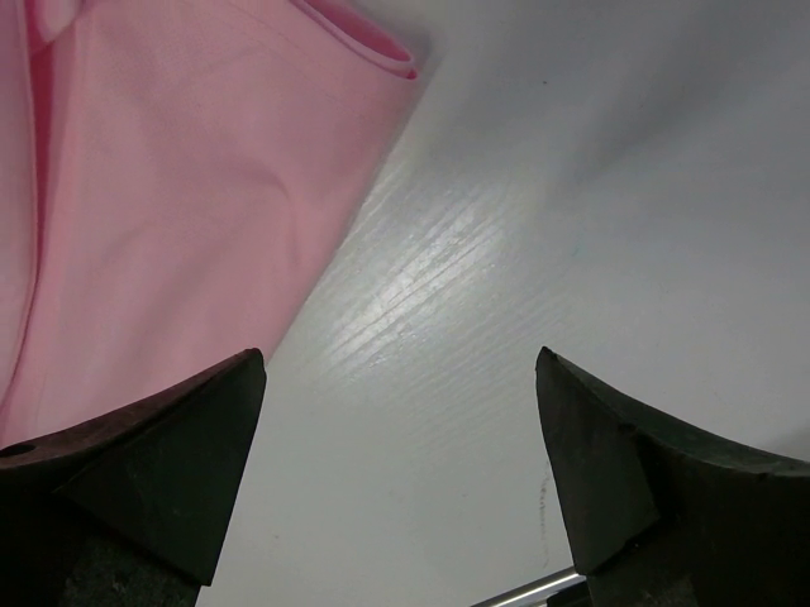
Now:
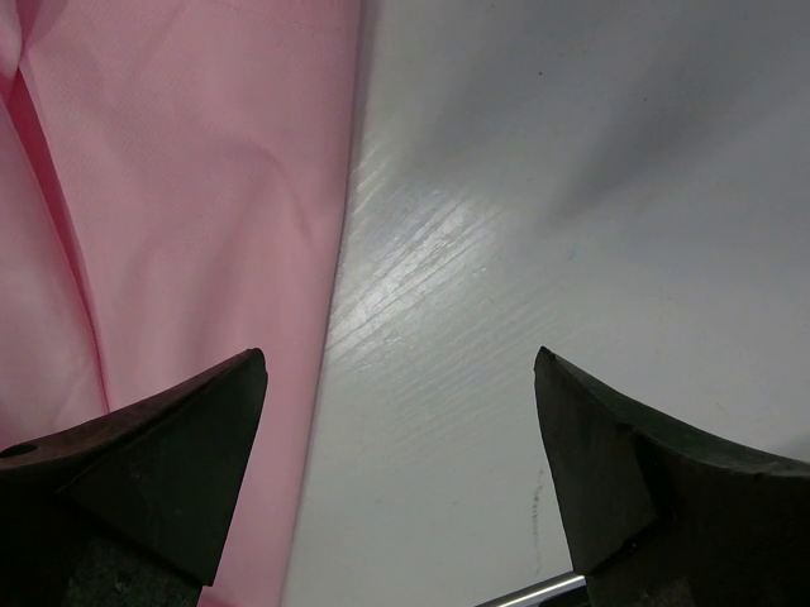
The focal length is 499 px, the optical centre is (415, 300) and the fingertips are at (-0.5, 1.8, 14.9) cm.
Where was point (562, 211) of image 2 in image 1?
[566, 204]
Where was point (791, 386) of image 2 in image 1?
[790, 375]
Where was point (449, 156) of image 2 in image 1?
[462, 158]
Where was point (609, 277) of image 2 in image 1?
[611, 269]
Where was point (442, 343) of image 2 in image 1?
[453, 336]
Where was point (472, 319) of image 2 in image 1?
[482, 313]
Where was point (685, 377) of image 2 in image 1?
[686, 367]
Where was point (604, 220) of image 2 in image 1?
[605, 213]
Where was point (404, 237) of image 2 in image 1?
[418, 235]
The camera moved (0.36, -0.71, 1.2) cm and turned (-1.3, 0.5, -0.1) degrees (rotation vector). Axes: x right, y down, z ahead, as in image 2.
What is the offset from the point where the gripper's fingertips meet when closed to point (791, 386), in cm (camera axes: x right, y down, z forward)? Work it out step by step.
Same point in image 1: (790, 375)
Lens distortion: small
With the camera's turn undone = (790, 375) rotated by (1.3, -0.5, 0.1) degrees = (782, 364)
Parallax in y = 364 − 386 = -22 px
Pixels from centre = 364 − 300 = 64 px
Depth = (focal length × move down − pixels from centre × move ahead) / parallax = (499 × (-0.71) − 64 × 1.2) / (-22) = (-354.29 − 76.8) / (-22) = -431.09 / (-22) = 19.6 cm
Right of the camera ≈ 15.0 cm
Down from the camera ≈ 3.4 cm
Offset = (right, down, depth) − fingertips = (15.0, 3.4, 19.6) − (-0.5, 1.8, 14.9) = (15.5, 1.6, 4.7) cm
Between the fingers? no
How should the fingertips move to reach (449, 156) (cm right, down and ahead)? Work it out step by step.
Same point in image 1: (462, 158)
Lens distortion: small
With the camera's turn undone = (462, 158) rotated by (1.3, -0.5, 0.1) degrees = (458, 146)
Parallax in y = 146 − 156 = -10 px
Pixels from centre = 146 − 300 = -154 px
Depth = (focal length × move down − pixels from centre × move ahead) / parallax = (499 × (-0.71) − (-154) × 1.2) / (-10) = (-354.29 − (-184.8)) / (-10) = -169.49 / (-10) = 16.9 cm
Right of the camera = (x − centre x) × depth / focal length = (449 − 415) × 16.9 / 499 = 1.2 cm
Down from the camera = (y − centre y) × depth / focal length = (156 − 300) × 16.9 / 499 = -4.9 cm
Offset = (right, down, depth) − fingertips = (1.2, -4.9, 16.9) − (-0.5, 1.8, 14.9) = (1.7, -6.7, 2.0) cm
Between the fingers? no
